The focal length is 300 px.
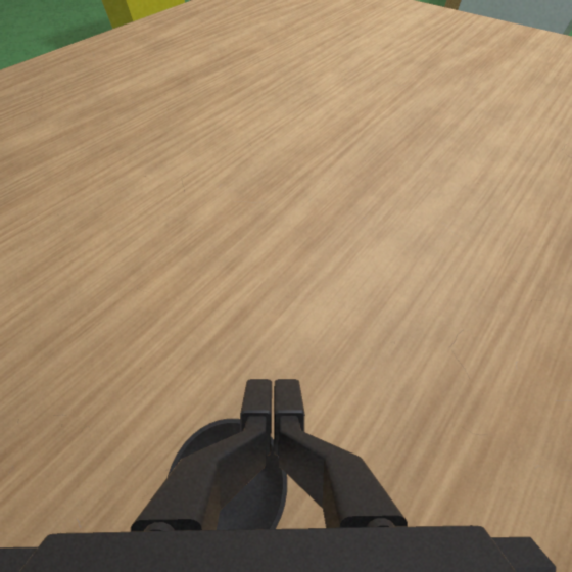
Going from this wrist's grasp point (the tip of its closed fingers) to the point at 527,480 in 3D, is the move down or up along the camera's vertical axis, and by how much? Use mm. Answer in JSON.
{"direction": "down", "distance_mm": 95}

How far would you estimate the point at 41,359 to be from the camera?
26.2 cm

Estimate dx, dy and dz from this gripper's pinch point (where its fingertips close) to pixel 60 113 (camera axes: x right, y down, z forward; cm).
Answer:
(-34.3, -30.6, 36.2)

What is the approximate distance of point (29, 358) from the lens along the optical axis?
26.2 cm

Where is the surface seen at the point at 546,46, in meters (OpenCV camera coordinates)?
(0.494, -0.453, 0.577)

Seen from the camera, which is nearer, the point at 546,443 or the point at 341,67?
the point at 546,443

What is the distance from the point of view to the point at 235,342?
268 mm

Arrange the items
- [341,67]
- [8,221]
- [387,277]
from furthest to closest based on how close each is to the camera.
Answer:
[341,67]
[8,221]
[387,277]

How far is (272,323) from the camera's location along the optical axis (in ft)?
0.909

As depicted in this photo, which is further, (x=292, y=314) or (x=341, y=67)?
(x=341, y=67)

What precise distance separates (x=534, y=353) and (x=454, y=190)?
20.5cm

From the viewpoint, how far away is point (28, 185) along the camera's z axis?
0.382 m

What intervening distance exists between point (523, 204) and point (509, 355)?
0.658ft

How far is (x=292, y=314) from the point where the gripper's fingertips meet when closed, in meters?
0.174

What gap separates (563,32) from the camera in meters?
1.150

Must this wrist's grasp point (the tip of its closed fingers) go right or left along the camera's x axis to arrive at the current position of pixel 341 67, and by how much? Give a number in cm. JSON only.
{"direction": "right", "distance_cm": 10.3}

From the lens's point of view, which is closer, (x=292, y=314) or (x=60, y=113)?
(x=292, y=314)

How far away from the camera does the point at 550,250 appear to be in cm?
31.8

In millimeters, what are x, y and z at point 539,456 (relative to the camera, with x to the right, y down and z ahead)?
(182, 122, 219)

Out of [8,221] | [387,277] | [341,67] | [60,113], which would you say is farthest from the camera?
[341,67]

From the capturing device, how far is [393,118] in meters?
0.452

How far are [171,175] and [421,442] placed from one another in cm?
39.3

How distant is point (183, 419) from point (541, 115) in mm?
619

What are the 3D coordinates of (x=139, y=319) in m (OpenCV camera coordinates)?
(-0.135, 0.031, 0.281)

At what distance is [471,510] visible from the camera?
20.3 cm

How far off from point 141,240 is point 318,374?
0.235 m

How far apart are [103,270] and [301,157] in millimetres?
275
